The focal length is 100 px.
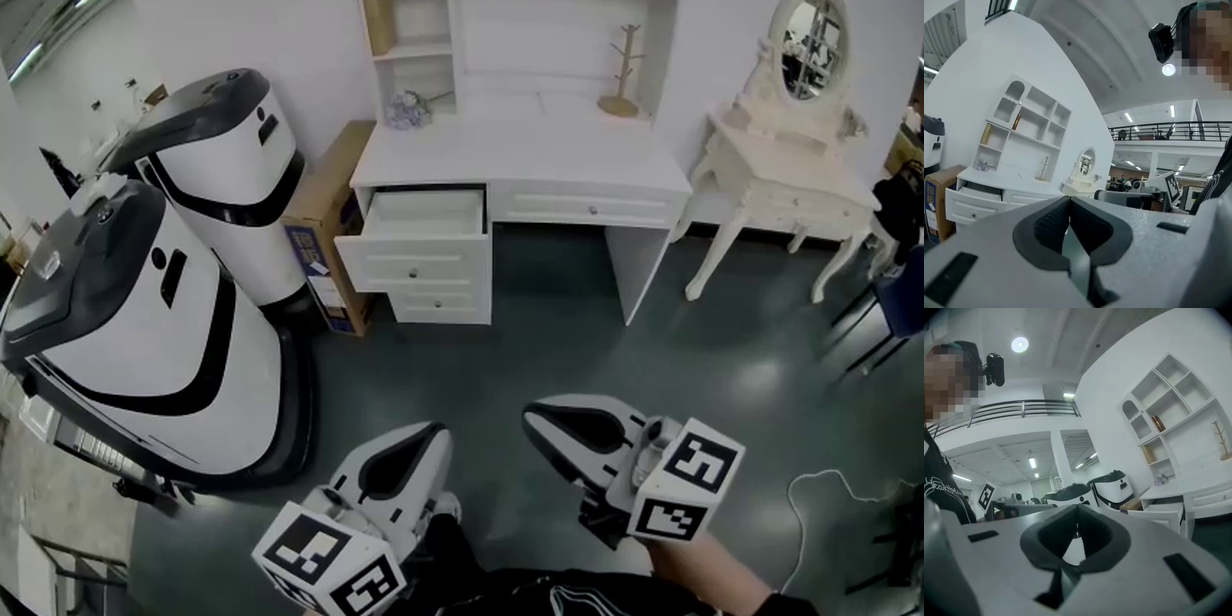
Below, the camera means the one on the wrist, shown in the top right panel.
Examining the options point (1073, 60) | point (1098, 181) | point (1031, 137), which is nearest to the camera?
point (1031, 137)

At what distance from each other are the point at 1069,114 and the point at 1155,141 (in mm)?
3786

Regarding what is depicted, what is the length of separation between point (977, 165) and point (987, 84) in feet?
3.547

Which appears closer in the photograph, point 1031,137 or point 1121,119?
point 1031,137

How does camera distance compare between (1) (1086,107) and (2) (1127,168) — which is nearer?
(1) (1086,107)

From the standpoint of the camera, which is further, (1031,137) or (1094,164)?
(1094,164)

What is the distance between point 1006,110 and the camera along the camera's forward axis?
84.3 centimetres

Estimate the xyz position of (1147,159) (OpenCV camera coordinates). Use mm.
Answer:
(3853, 334, 4965)

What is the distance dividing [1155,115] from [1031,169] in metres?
5.961

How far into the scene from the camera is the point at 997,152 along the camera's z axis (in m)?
1.002

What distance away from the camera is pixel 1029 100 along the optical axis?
120.9 centimetres

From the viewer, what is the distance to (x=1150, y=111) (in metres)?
4.284

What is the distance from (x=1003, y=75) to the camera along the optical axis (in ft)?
2.975

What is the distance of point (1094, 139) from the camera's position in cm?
220.5

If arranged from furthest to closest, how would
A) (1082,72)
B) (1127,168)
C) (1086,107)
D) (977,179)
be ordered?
1. (1127,168)
2. (1082,72)
3. (1086,107)
4. (977,179)

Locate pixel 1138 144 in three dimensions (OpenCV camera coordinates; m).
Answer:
(2.615, -0.386, 3.972)

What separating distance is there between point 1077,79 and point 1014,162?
77.52 inches

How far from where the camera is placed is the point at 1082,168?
2028mm

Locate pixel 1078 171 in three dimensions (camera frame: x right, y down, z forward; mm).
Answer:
(22, 337, 1905)

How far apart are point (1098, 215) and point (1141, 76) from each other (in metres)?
5.451

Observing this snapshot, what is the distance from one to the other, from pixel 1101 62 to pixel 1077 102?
3.385 metres

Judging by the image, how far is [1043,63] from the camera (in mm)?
1251

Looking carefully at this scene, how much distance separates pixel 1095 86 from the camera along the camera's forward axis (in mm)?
4439
